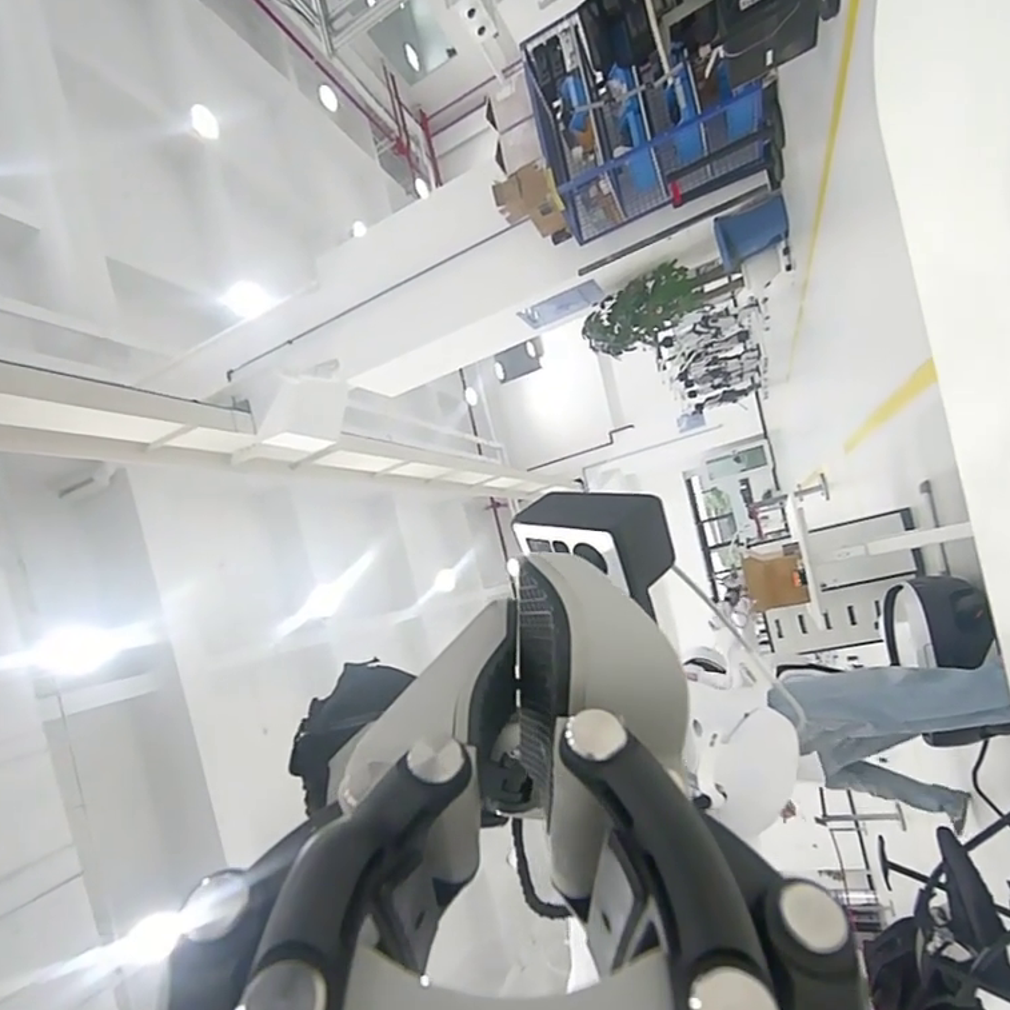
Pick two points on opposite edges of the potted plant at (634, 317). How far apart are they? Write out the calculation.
Real size ~ 108.9 cm
Endpoints: (594, 350), (692, 271)
Size in the image = sqrt((692 - 594)**2 + (350 - 271)**2) = 126 px
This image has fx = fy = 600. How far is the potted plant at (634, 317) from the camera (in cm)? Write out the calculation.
Depth = focal length * real size / size in the image = 600 * 108.9 / 126 = 518.6 cm
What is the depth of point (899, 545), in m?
2.429
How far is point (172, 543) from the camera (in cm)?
477.3
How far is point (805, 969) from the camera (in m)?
0.065
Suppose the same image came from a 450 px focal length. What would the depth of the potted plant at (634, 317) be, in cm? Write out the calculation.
Depth = focal length * real size / size in the image = 450 * 108.9 / 126 = 388.9 cm
